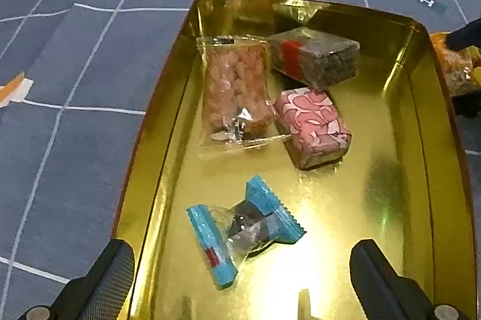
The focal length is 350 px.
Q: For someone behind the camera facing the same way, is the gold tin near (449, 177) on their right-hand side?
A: yes
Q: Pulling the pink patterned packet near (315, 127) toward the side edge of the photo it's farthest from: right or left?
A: left
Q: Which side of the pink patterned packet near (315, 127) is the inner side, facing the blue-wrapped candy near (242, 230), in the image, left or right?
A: left
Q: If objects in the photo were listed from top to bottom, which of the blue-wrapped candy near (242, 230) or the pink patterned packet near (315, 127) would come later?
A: the blue-wrapped candy
